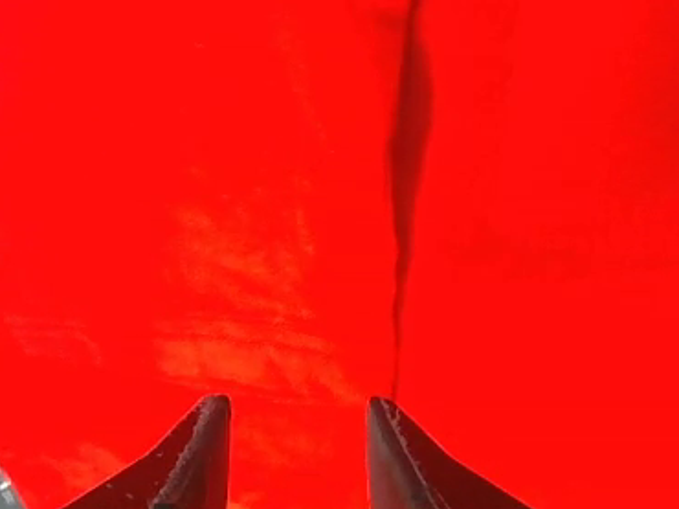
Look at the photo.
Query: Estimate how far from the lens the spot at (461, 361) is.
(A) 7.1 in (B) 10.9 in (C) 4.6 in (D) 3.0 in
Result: (A) 7.1 in
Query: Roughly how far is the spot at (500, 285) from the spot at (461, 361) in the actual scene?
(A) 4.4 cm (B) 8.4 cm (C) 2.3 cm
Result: (C) 2.3 cm
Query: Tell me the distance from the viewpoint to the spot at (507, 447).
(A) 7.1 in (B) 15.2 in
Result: (A) 7.1 in
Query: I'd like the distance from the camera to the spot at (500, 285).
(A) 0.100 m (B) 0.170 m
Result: (B) 0.170 m
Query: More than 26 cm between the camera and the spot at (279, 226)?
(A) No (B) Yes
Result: (A) No
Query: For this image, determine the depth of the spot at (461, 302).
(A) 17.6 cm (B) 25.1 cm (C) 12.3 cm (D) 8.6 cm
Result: (A) 17.6 cm
